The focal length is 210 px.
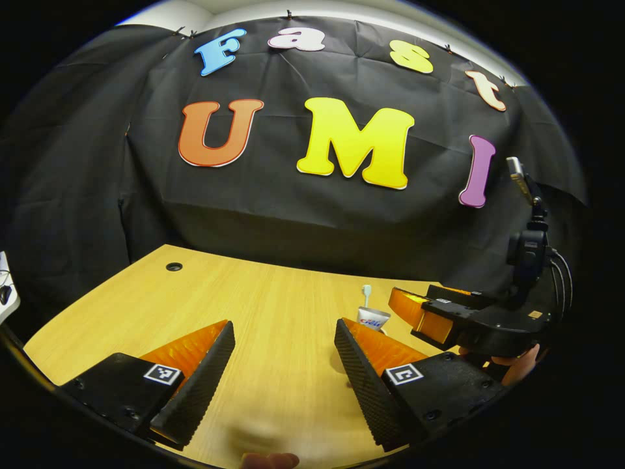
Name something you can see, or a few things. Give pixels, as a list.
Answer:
- toothbrush (366, 292)

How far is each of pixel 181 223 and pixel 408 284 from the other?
781mm

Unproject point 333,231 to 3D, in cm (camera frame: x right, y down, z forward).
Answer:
(6.3, -1.0, 61.4)

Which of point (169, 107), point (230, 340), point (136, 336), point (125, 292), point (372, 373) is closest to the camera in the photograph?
point (372, 373)

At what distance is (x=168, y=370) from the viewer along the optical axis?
5.6cm

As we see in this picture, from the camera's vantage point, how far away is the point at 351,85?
0.462 m

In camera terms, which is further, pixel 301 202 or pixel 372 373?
pixel 301 202

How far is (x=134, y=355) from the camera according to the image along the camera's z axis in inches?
6.77

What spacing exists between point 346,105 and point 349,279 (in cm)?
58.4

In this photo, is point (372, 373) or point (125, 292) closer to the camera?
point (372, 373)

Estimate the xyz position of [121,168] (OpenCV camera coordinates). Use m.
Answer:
(-0.612, -0.257, 0.428)

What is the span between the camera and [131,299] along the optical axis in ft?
0.933

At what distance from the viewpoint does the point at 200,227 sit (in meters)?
0.597

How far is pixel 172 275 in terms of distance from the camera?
0.420m

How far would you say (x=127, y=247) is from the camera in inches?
20.87

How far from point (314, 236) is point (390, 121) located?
459 mm

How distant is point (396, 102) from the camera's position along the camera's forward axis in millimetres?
468

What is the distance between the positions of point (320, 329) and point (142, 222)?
675 millimetres
